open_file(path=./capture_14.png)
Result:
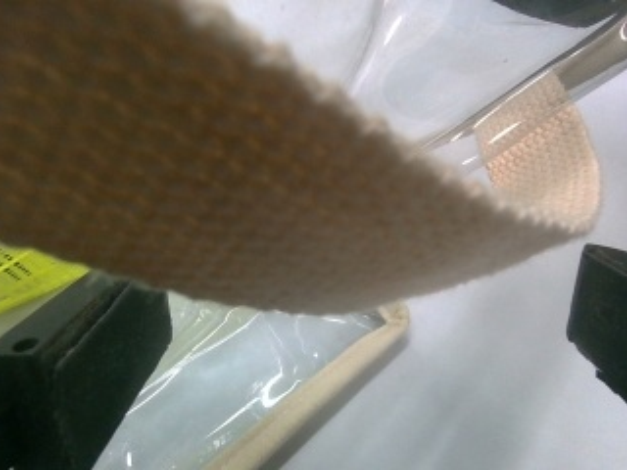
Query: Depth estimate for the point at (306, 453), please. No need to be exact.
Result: The point at (306, 453) appears at a camera distance of 5 inches.
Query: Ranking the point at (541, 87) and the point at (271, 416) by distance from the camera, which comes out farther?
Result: Of the point at (541, 87) and the point at (271, 416), the one with the larger depth is the point at (271, 416).
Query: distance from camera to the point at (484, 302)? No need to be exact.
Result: From where the picture was taken, the point at (484, 302) is about 7 inches away.
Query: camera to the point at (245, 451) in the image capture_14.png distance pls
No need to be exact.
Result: From where the picture was taken, the point at (245, 451) in the image capture_14.png is about 5 inches away.
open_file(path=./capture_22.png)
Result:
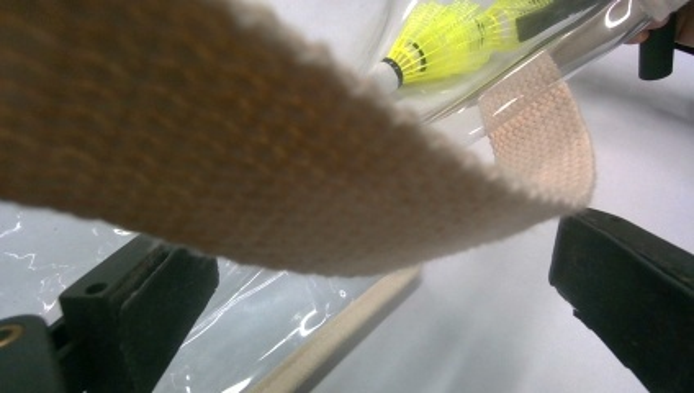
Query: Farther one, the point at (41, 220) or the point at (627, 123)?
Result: From the camera's viewpoint, the farther of the point at (41, 220) and the point at (627, 123) is the point at (627, 123).
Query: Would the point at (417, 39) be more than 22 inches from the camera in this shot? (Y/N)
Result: N
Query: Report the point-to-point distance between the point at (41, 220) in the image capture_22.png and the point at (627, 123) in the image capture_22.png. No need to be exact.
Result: Measured in 3D, the distance from the point at (41, 220) in the image capture_22.png to the point at (627, 123) in the image capture_22.png is 17 inches.
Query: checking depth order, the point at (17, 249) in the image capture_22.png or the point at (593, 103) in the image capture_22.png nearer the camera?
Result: Between the point at (17, 249) in the image capture_22.png and the point at (593, 103) in the image capture_22.png, the one more in the foreground is the point at (17, 249) in the image capture_22.png.
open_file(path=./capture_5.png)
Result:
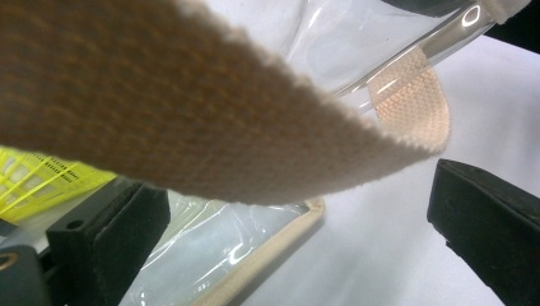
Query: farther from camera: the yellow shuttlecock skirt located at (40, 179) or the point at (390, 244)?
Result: Of the yellow shuttlecock skirt located at (40, 179) and the point at (390, 244), the one farther from the camera is the point at (390, 244).
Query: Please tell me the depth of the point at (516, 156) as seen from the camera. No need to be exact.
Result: The scene depth at the point at (516, 156) is 10 inches.
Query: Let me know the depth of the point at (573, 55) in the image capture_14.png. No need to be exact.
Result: The camera's distance to the point at (573, 55) in the image capture_14.png comes out to 4 inches.
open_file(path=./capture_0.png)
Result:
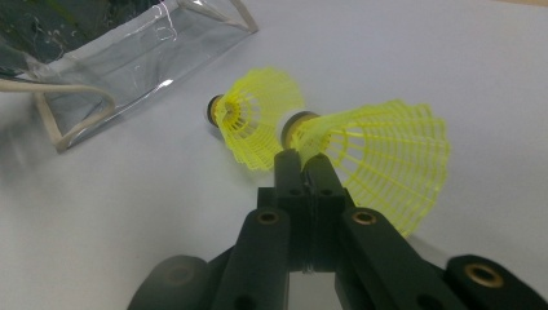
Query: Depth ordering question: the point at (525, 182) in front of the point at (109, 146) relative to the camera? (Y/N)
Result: Y
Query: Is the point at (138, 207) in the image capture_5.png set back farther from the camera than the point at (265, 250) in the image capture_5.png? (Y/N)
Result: N
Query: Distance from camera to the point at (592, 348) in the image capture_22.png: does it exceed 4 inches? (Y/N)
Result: Y
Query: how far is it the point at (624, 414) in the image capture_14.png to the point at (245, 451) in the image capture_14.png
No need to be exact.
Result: Measured in 3D, the distance from the point at (624, 414) in the image capture_14.png to the point at (245, 451) in the image capture_14.png is 6 inches.
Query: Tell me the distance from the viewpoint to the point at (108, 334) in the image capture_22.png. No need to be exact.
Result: In camera coordinates, the point at (108, 334) in the image capture_22.png has a depth of 2 inches.
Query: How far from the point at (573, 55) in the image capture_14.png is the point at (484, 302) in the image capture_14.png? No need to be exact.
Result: As the crow flies, the point at (484, 302) in the image capture_14.png to the point at (573, 55) in the image capture_14.png is 4 inches.
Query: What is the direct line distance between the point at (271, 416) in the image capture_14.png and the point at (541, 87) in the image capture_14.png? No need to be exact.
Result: The direct distance between the point at (271, 416) in the image capture_14.png and the point at (541, 87) in the image capture_14.png works out to 5 inches.
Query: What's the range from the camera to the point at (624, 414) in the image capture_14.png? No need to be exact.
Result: The range from the camera to the point at (624, 414) in the image capture_14.png is 6 inches.
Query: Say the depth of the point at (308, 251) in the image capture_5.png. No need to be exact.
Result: The distance between the lens and the point at (308, 251) in the image capture_5.png is 6 inches.
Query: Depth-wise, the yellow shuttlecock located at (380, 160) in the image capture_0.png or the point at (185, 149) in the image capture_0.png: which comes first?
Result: Of the yellow shuttlecock located at (380, 160) in the image capture_0.png and the point at (185, 149) in the image capture_0.png, nearest the camera position is the yellow shuttlecock located at (380, 160) in the image capture_0.png.
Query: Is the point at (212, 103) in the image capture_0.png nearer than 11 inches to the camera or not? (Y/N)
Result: Y
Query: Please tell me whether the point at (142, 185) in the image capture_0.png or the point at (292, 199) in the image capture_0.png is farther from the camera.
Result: Checking the point at (142, 185) in the image capture_0.png against the point at (292, 199) in the image capture_0.png, the farther from the camera turns out to be the point at (142, 185) in the image capture_0.png.
